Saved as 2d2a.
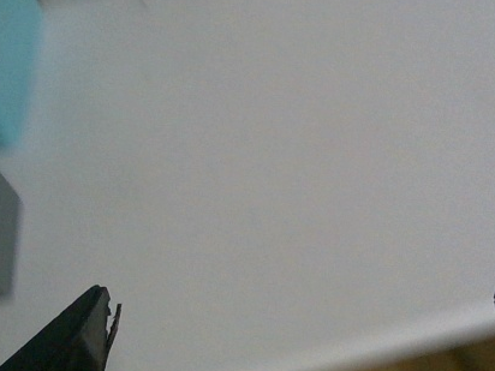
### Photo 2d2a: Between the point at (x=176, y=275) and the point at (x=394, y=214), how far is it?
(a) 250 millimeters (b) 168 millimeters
b

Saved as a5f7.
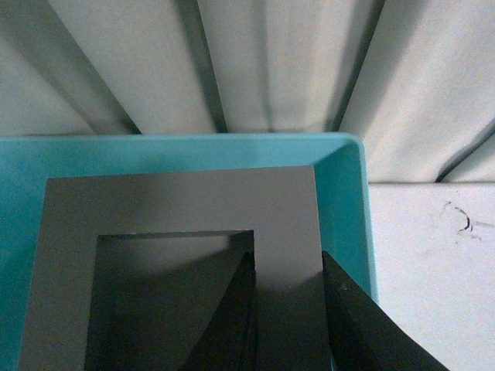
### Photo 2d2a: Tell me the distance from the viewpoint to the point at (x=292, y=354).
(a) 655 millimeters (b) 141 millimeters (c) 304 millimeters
c

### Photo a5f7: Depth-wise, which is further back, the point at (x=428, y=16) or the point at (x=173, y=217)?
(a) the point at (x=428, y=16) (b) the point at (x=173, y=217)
a

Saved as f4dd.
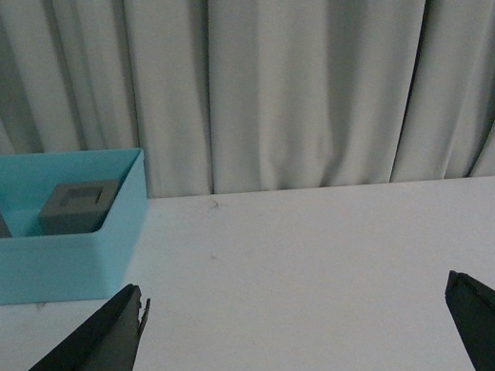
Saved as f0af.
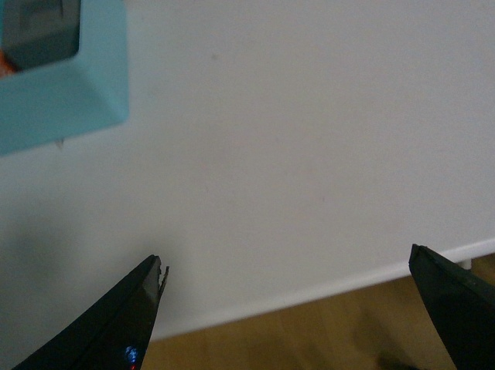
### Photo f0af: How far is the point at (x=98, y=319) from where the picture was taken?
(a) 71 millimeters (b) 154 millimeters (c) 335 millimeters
a

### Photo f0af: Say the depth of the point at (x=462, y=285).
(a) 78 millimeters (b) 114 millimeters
a

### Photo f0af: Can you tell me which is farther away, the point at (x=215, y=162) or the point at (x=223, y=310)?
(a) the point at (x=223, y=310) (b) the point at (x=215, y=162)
b

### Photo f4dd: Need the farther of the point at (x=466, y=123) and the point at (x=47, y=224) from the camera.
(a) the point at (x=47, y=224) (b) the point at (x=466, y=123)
b

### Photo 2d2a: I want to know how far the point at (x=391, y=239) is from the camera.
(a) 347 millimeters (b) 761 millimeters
a

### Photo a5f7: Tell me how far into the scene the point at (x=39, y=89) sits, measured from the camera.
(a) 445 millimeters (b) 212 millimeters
b

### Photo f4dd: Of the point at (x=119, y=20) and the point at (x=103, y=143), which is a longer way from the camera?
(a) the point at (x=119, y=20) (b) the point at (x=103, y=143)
b

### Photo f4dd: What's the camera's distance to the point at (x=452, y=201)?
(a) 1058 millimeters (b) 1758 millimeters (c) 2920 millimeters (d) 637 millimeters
d

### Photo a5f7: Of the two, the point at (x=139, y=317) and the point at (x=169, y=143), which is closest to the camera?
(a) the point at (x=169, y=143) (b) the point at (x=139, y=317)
b

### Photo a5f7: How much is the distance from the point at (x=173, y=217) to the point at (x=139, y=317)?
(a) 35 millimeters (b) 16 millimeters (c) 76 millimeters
a

